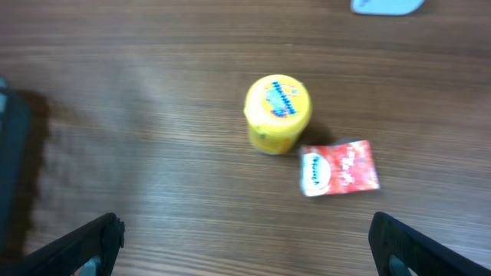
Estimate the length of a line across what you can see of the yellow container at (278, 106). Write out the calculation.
Actual span ≈ 5.6 cm
Edge pixels: (245, 115), (311, 115)
Apparent span = 311 − 245 = 66 px
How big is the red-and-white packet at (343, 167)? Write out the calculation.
Actual span ≈ 7.3 cm
Edge pixels: (301, 171), (373, 165)
Apparent span = √((373 − 301)² + (171 − 165)²) = 72 px
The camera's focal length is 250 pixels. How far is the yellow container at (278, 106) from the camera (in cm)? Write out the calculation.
Distance = focal length × actual span / apparent span = 250 × 5.6 / 66 = 21.2 cm
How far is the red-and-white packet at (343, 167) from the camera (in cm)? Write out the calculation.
Distance = focal length × actual span / apparent span = 250 × 7.3 / 72 = 25.3 cm
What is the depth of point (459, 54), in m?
0.32
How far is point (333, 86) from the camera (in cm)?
31.6
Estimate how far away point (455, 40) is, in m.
0.33
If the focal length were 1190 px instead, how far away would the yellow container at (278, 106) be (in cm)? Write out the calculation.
Distance = focal length × actual span / apparent span = 1190 × 5.6 / 66 = 101.0 cm
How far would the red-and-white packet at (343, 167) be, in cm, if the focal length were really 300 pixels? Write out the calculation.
Distance = focal length × actual span / apparent span = 300 × 7.3 / 72 = 30.4 cm
